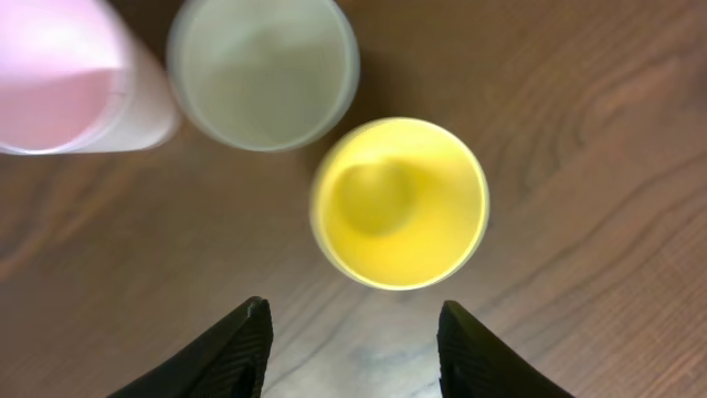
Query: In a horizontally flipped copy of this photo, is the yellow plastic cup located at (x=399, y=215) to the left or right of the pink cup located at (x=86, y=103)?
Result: Left.
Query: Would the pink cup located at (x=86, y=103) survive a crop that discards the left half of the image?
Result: No.
